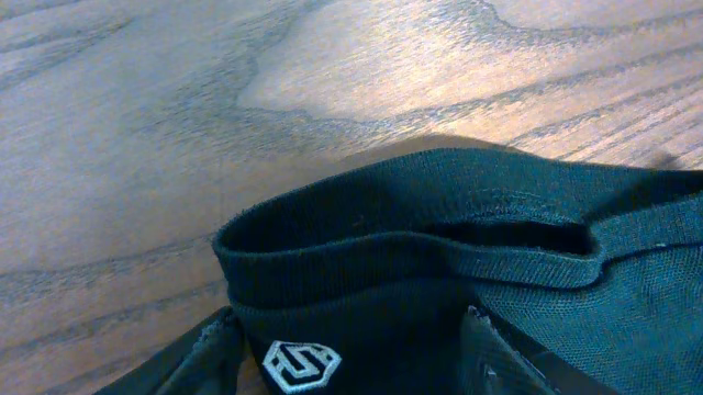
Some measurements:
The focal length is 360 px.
To be in line with the black fabric located at x=443, y=230, the fingertips should slide 0.027 m to the right.
To line the gripper up with the white logo located at x=301, y=363, it should move 0.012 m to the left and 0.005 m down.
The gripper-frame vertical offset from the gripper line to the black fabric located at x=443, y=230 comes out to 0.018 m up.
Looking down the gripper's axis, the fingertips are behind the black fabric located at x=443, y=230 by 0.019 m.
The depth of the white logo located at x=301, y=363 is 0.090 m.
